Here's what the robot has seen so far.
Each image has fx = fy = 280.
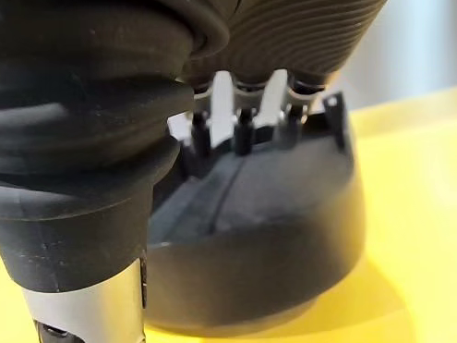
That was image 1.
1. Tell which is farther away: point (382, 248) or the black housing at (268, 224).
point (382, 248)
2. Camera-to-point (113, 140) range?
2.1 in
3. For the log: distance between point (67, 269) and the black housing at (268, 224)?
3.3 in
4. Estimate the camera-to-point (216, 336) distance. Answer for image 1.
5.0 in
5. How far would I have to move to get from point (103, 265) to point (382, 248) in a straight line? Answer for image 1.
5.4 in
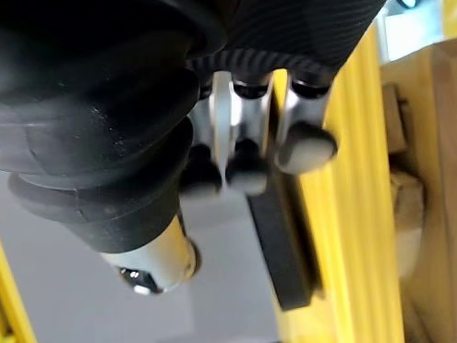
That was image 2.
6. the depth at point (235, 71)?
3.7 in
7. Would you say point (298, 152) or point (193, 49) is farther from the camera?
point (298, 152)
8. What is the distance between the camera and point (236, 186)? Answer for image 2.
4.9 in
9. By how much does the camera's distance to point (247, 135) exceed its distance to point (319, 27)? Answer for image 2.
2.3 in
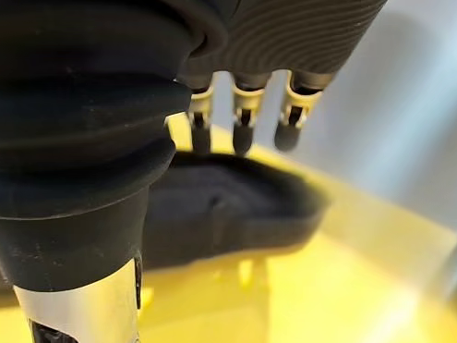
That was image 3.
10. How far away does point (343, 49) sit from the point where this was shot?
3.3 in
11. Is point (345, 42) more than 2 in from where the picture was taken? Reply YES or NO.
YES
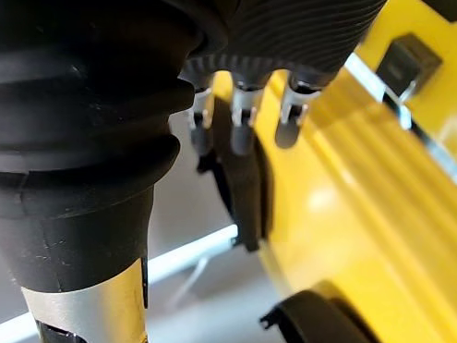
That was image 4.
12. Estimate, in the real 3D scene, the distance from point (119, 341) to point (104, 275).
1.1 in
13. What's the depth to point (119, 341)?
3.2 in
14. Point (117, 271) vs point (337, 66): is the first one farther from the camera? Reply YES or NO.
NO
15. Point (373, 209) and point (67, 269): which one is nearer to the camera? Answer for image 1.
point (67, 269)
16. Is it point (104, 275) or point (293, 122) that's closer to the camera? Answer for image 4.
point (104, 275)
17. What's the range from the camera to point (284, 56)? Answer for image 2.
3.3 in
